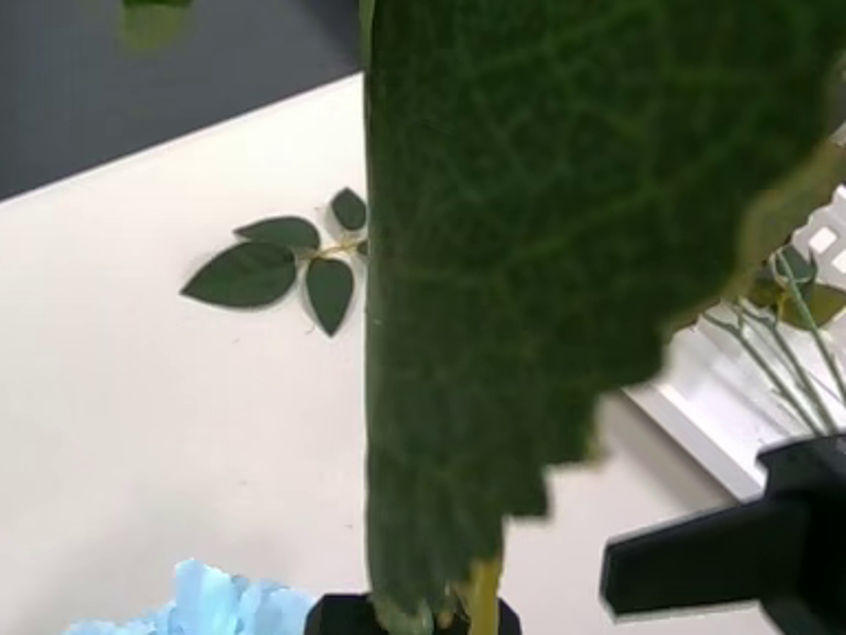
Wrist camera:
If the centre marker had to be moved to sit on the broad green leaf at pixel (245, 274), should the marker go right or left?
left
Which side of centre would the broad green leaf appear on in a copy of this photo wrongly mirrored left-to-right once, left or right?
right
